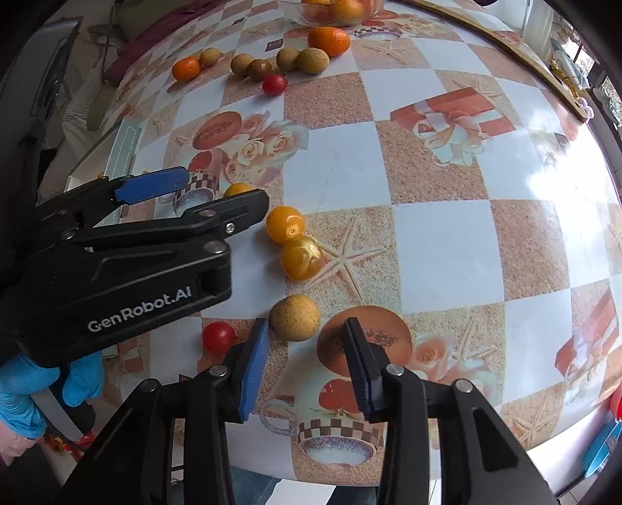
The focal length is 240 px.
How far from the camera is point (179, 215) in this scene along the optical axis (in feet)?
0.58

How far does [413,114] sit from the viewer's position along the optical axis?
0.13m

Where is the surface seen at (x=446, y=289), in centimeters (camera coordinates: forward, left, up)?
(11.5, -7.8, -1.3)

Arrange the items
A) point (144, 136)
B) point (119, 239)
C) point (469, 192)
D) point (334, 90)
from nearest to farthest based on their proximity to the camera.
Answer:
1. point (119, 239)
2. point (469, 192)
3. point (334, 90)
4. point (144, 136)

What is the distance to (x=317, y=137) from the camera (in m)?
0.15

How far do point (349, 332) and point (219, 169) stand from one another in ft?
0.50

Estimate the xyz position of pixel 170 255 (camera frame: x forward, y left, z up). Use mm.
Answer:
(66, 42, 3)

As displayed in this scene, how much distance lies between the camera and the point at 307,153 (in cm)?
14.9

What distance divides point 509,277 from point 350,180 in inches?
4.58

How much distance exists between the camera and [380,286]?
12.6cm

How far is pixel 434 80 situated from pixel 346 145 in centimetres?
10.5

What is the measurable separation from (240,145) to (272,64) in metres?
0.11

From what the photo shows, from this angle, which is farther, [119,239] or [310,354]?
[310,354]

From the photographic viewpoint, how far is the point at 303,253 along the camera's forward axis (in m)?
0.12

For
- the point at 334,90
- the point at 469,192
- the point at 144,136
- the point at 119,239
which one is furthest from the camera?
the point at 144,136

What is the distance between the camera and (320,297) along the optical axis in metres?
0.14

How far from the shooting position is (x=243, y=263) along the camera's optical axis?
0.498 ft

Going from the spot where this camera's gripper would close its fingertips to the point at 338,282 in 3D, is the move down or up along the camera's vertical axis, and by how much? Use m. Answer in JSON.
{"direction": "up", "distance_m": 0.027}

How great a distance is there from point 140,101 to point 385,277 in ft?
1.45

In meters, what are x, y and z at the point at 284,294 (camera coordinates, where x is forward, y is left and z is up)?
(0.141, 0.012, -0.017)

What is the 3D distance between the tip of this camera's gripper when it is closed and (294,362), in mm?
22

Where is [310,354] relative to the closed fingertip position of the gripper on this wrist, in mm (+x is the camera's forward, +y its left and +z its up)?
(2, -2, -15)

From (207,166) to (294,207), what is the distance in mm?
90

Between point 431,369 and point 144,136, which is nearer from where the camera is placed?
point 431,369

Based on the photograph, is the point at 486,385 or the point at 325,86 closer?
the point at 486,385

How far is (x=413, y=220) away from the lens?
0.12m

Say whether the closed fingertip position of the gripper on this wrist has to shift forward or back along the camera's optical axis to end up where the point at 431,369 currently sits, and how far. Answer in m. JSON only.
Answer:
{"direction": "back", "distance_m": 0.019}
